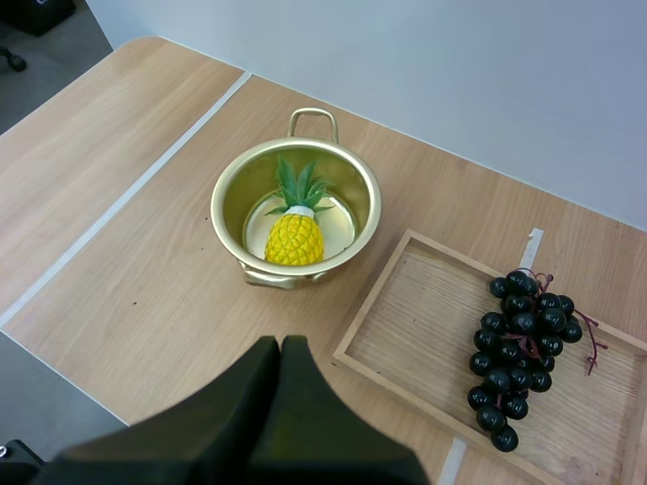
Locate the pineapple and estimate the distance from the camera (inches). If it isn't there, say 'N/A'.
(292,237), 15.0 in
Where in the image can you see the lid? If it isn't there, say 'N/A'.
N/A
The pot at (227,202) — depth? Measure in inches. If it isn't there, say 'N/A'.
15.7 in
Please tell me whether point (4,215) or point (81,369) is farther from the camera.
point (4,215)
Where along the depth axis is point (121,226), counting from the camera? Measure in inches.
18.0 in
